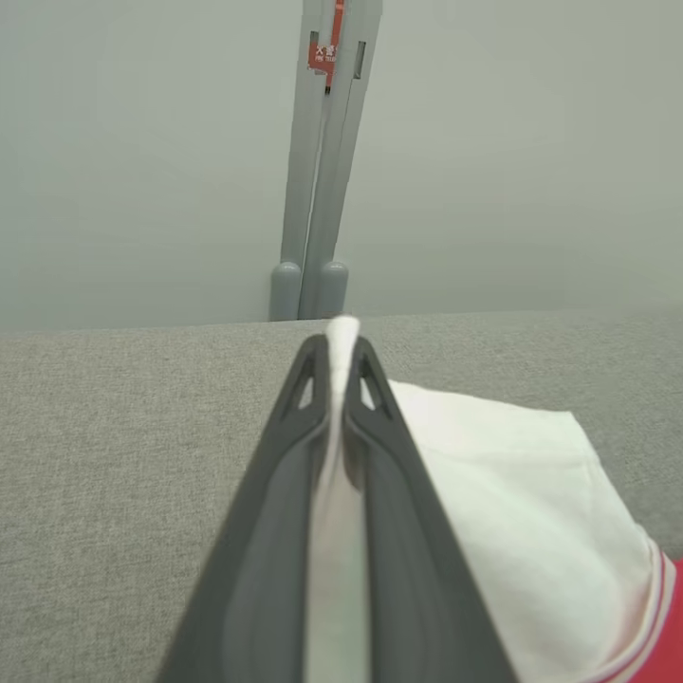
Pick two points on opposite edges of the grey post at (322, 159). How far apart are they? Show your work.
Actual size ≈ 7.5 cm
Edges: (288, 155), (352, 163)
Size in the image = √((352 - 288)² + (163 - 155)²) = 64 px
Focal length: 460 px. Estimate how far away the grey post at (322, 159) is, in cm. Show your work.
Depth = focal length · actual size / size in the image = 460 · 7.5 / 64 = 53.9 cm
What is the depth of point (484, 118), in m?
0.541
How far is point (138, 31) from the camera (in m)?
0.412
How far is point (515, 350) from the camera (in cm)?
32.1
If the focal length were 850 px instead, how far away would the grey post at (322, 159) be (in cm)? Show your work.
Depth = focal length · actual size / size in the image = 850 · 7.5 / 64 = 99.6 cm
